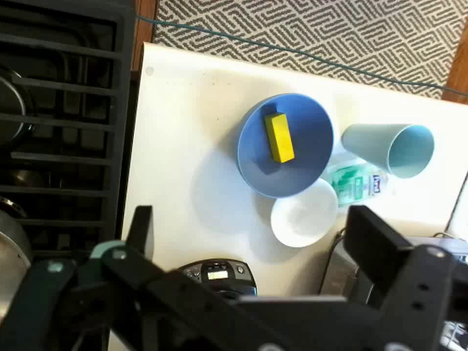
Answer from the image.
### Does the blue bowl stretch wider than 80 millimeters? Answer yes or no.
yes

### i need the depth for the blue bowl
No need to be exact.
It's about 574 millimeters away.

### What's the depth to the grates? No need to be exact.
Its depth is about 527 millimeters.

